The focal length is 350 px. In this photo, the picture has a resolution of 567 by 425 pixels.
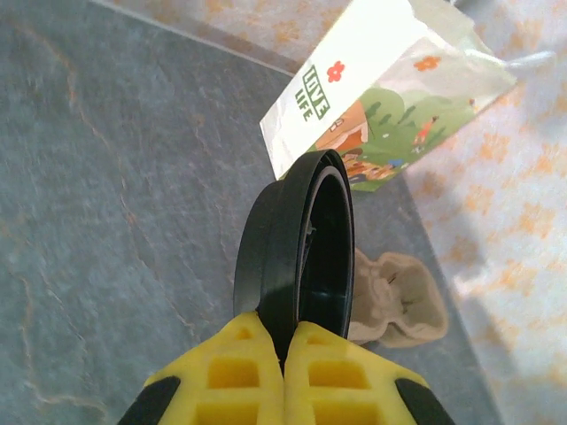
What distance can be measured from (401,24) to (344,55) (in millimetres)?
76

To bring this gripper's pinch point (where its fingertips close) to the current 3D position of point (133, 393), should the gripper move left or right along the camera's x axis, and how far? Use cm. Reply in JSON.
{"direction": "left", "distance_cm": 12.6}

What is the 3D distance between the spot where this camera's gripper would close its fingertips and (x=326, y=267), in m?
0.08

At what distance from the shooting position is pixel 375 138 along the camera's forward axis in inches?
17.79

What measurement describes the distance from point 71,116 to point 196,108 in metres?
0.16

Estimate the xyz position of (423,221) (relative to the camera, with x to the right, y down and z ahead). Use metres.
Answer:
(0.261, 0.023, 0.662)

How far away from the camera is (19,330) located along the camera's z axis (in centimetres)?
26.1

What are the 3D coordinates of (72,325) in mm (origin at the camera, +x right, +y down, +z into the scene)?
(-176, 95, 281)

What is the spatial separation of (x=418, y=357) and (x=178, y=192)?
0.39 metres

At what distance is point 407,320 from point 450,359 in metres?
0.14

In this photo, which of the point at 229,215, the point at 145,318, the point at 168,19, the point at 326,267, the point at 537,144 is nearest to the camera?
the point at 326,267

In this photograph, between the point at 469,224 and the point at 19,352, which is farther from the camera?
the point at 469,224

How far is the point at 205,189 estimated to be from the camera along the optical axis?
421 mm

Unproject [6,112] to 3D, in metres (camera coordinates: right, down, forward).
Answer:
(-0.274, -0.095, 0.335)

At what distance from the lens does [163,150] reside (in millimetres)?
415

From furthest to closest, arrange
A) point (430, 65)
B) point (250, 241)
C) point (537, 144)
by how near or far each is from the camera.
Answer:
point (537, 144) > point (430, 65) > point (250, 241)

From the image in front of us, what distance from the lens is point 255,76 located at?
59.4 centimetres

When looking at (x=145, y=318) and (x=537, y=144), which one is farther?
(x=537, y=144)

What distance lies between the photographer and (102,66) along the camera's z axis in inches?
16.75

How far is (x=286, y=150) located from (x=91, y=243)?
264 millimetres

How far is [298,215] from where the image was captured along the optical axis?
9.5cm

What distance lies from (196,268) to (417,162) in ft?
1.74

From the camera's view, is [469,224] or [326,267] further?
[469,224]

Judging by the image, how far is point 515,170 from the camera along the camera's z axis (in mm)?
562

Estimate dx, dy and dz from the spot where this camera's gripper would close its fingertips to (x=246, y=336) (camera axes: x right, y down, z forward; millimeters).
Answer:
(-10, -5, -12)

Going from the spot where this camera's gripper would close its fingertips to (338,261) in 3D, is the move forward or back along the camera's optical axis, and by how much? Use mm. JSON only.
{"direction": "forward", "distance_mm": 76}

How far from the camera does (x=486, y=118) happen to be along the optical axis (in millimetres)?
609
